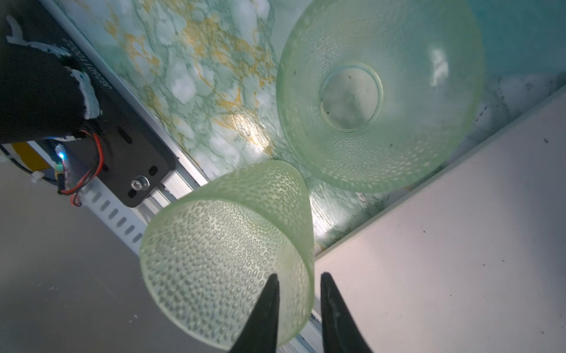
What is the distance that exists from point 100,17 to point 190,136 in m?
0.105

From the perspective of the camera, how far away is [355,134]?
0.494 ft

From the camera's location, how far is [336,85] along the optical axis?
14.7cm

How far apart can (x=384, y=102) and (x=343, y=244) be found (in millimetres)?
115

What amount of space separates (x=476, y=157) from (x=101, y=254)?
1.233 feet

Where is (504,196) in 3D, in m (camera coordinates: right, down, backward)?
(0.157, 0.019, -0.151)

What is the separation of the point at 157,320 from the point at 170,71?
27.2 cm

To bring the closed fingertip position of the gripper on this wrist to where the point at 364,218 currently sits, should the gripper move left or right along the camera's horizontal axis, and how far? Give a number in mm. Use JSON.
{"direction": "right", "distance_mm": 59}

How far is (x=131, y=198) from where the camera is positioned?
18.8 centimetres

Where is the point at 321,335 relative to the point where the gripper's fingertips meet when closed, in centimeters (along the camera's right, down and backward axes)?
(2.6, 12.2, -12.7)

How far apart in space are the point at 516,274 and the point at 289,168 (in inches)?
8.28

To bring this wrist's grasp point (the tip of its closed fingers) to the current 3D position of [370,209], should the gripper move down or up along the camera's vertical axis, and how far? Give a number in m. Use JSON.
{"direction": "up", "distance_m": 0.019}

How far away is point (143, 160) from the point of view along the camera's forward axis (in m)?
0.174

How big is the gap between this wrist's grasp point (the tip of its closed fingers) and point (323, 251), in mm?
96

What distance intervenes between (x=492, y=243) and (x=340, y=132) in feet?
0.498

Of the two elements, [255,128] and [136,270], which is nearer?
[255,128]

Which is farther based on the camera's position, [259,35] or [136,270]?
[136,270]

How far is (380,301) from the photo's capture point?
0.636ft

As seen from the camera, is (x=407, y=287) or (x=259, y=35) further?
(x=407, y=287)

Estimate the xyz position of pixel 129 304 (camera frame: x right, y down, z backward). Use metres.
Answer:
(-0.206, 0.153, -0.241)

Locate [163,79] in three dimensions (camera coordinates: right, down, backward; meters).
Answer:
(-0.111, -0.071, -0.162)

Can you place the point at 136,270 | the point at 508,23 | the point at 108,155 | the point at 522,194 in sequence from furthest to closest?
the point at 136,270 > the point at 108,155 > the point at 522,194 > the point at 508,23

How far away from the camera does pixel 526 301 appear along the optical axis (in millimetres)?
174

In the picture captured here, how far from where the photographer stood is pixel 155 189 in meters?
0.190

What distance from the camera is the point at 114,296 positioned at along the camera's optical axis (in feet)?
0.791

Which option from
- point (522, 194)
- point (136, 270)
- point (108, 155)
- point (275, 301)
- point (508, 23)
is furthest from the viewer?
point (136, 270)

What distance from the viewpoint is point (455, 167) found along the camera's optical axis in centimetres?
15.0
